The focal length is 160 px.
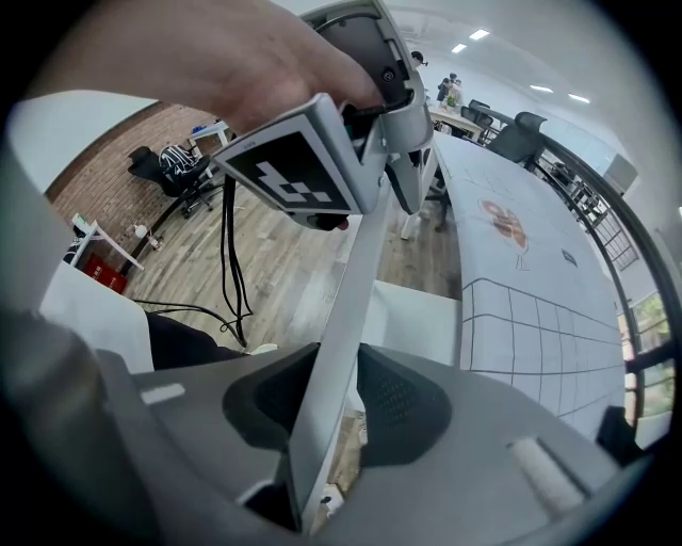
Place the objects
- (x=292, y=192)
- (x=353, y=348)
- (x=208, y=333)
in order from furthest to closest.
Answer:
(x=208, y=333) → (x=353, y=348) → (x=292, y=192)

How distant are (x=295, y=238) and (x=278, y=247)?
157 mm

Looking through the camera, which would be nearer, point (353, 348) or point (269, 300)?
point (353, 348)

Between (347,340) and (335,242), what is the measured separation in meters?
1.17

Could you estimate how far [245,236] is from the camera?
1.30 m

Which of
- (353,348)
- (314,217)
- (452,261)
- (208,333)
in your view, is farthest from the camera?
(452,261)

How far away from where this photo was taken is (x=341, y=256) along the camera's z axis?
1.16 meters

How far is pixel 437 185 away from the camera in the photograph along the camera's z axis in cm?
121.4

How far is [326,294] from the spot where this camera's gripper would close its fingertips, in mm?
916

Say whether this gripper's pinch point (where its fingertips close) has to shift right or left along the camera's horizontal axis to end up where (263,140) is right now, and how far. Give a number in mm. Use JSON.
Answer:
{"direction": "left", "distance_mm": 18}

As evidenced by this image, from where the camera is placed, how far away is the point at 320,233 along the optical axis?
1289 millimetres

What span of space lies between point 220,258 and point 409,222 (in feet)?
5.06

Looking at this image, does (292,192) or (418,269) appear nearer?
(292,192)

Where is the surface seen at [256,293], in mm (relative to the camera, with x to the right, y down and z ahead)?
(-572, 171, 1019)

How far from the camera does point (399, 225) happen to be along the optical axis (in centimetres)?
131.1

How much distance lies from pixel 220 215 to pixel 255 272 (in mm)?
1011

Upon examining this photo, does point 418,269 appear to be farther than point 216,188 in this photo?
No

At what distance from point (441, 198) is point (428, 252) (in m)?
0.61

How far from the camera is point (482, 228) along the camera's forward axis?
241mm

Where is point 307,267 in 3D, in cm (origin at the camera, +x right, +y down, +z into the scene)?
(-23.3, -1.0, 112.4)

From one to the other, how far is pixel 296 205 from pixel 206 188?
2754 mm

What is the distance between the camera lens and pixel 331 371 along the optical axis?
87mm

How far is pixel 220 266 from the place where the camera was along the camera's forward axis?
1.15 m

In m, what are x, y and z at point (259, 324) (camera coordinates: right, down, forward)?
(-0.501, 0.348, 0.911)

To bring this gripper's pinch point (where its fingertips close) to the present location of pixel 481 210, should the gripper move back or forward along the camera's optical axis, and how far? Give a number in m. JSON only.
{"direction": "forward", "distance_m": 0.161}

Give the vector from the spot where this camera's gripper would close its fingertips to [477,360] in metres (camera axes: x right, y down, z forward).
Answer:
(0.168, 0.055, 0.033)

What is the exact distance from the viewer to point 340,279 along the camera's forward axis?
1.06 meters
